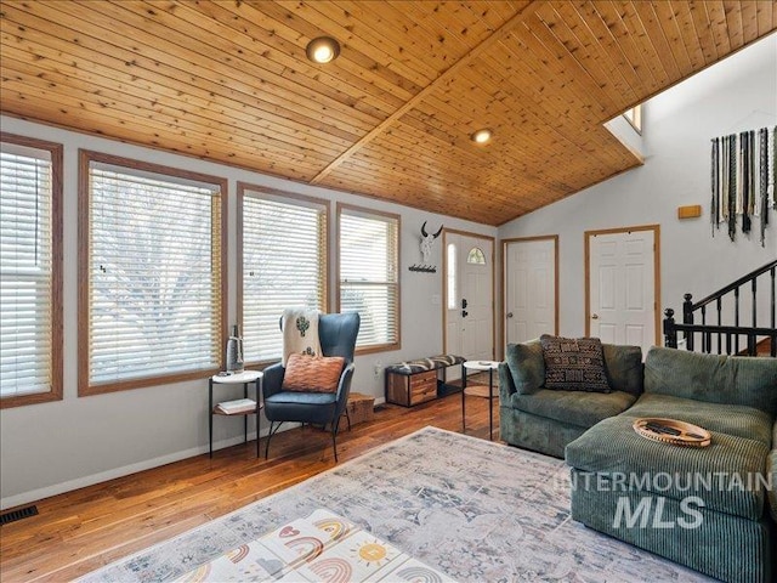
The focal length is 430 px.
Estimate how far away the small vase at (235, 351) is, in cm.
341.4
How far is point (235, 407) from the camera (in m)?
3.287
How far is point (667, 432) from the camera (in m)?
2.141
